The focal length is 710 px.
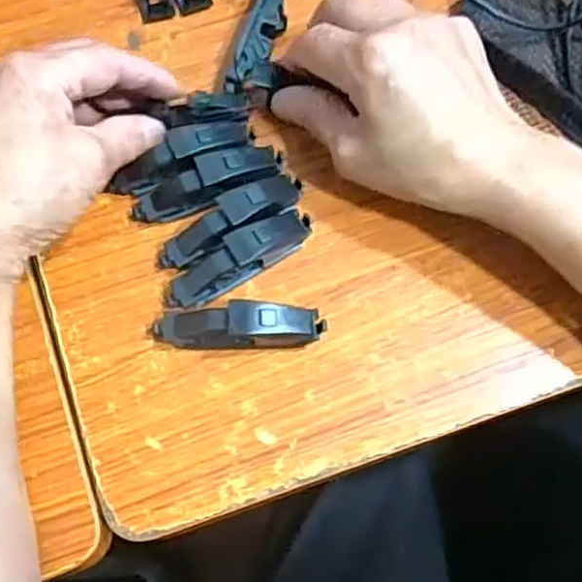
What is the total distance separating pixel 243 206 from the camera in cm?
34.6

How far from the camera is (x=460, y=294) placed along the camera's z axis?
0.361 m

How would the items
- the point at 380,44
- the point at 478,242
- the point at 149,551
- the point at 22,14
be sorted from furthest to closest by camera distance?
the point at 149,551 → the point at 22,14 → the point at 478,242 → the point at 380,44

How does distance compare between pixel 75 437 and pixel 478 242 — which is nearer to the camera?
pixel 75 437

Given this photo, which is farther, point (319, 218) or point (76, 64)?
point (319, 218)

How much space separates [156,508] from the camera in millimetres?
318

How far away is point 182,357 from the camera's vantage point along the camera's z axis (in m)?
0.343

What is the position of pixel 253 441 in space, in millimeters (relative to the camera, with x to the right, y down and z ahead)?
(-18, 70, 331)

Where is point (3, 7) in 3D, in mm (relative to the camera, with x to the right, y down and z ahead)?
(-173, -170, 415)

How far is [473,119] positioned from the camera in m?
0.323

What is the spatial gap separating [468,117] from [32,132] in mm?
193

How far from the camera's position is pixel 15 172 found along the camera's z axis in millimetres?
301

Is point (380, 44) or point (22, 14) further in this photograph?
point (22, 14)

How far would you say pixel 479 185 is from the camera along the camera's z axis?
321 millimetres

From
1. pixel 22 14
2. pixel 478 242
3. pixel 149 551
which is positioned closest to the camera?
pixel 478 242

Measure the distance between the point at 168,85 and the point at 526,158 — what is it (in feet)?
0.583

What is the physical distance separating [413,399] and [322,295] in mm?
66

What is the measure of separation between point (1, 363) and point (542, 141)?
25.9cm

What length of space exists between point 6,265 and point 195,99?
0.452 ft

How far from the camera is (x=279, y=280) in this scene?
0.358 metres

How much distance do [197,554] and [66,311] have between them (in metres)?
0.398

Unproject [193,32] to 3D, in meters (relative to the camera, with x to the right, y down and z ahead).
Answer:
(-0.057, -0.151, 0.412)

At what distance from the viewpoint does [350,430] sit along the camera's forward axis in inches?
13.17
